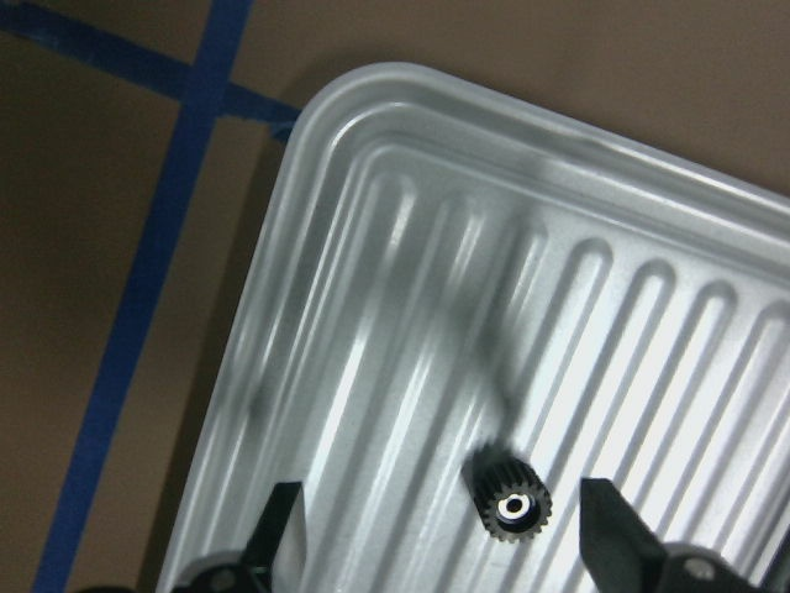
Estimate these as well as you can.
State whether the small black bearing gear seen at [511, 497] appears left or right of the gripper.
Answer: right
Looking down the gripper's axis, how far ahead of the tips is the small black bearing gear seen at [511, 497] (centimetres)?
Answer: 1 cm
